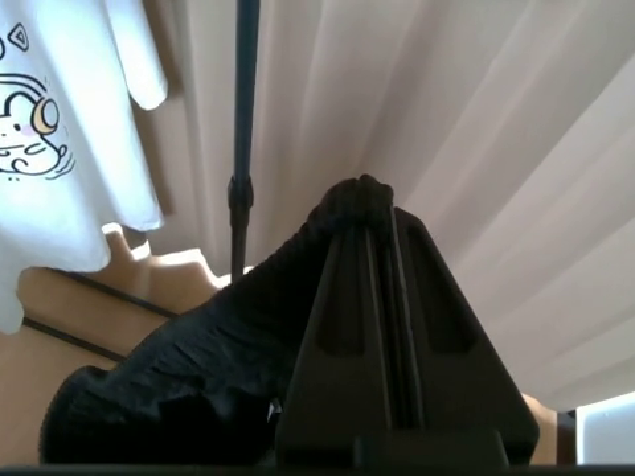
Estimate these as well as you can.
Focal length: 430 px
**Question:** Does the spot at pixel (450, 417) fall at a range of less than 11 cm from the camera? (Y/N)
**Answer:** Y.

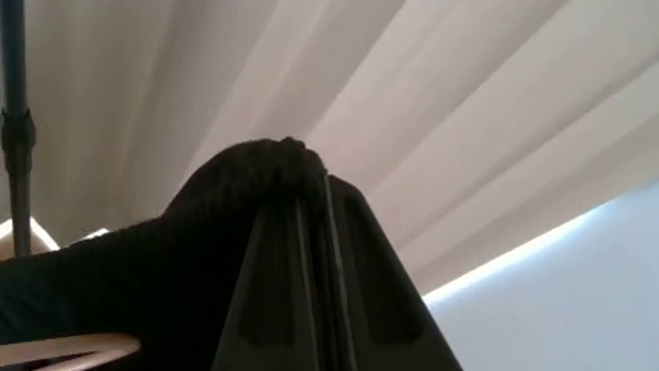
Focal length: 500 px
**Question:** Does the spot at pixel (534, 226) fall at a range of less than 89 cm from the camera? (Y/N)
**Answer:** N.

